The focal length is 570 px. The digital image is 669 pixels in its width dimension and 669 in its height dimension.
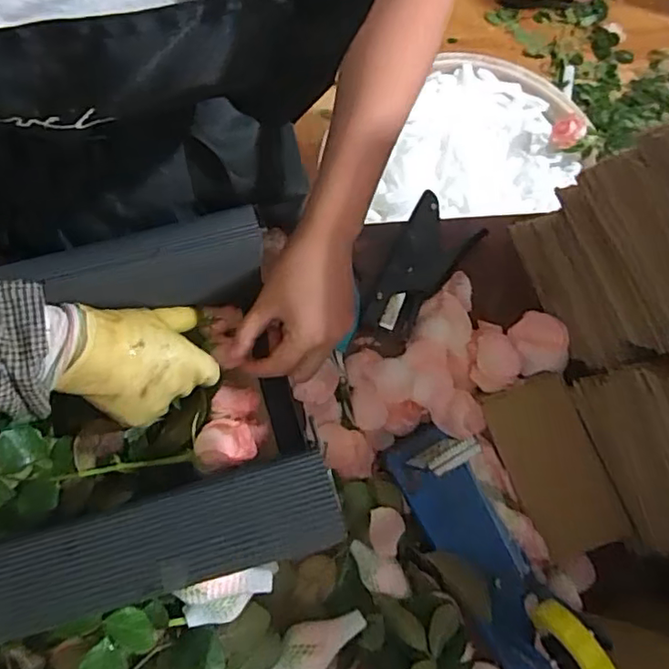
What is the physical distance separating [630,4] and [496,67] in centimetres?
90.8

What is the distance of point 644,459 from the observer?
0.508 metres

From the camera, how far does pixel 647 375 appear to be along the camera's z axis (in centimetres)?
48.8

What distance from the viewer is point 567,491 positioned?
1.834 feet

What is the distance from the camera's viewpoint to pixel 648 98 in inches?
65.81

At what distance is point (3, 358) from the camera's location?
1.104 feet

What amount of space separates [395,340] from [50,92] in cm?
40.3

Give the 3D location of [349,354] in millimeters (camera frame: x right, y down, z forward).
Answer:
(11, 17, 572)

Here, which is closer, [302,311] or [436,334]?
[302,311]

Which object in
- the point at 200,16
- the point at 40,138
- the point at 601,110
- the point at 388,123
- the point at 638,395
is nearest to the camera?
the point at 200,16

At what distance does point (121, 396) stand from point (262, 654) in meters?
0.225

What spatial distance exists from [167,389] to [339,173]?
0.212 meters

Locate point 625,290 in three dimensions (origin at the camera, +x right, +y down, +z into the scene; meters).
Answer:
(0.228, -0.039, 0.497)

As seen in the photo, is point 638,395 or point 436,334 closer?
point 638,395

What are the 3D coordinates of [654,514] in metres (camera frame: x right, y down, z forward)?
(0.248, 0.139, 0.516)

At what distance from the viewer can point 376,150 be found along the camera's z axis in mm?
439

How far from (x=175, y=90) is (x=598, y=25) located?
6.122ft

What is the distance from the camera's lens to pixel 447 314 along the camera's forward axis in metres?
0.571

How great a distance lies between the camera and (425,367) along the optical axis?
56.2cm

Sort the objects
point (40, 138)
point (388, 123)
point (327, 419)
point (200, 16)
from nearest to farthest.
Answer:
point (200, 16) → point (40, 138) → point (388, 123) → point (327, 419)

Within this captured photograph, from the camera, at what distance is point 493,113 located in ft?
3.902

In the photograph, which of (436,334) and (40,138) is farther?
(436,334)

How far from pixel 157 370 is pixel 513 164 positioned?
970mm
